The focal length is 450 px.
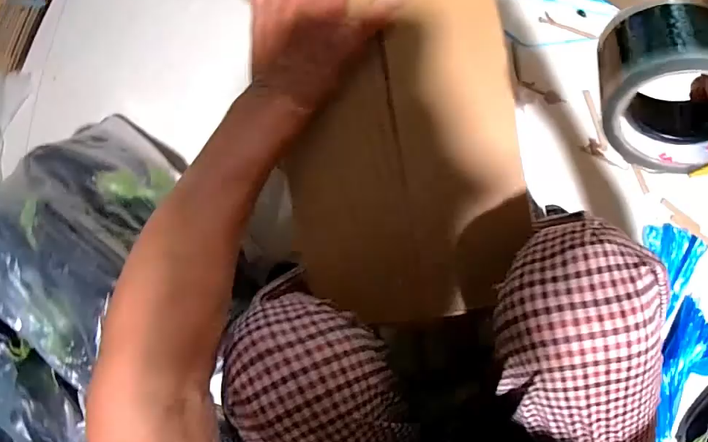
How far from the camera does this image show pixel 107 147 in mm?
574

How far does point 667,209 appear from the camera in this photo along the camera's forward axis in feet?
1.852

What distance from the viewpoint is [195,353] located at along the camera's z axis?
23.7 cm

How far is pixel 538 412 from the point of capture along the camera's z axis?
0.243 m

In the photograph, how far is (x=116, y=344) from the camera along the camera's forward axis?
8.16 inches

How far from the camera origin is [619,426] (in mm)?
225

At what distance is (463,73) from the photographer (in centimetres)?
31.7

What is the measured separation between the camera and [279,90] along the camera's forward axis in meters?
0.298
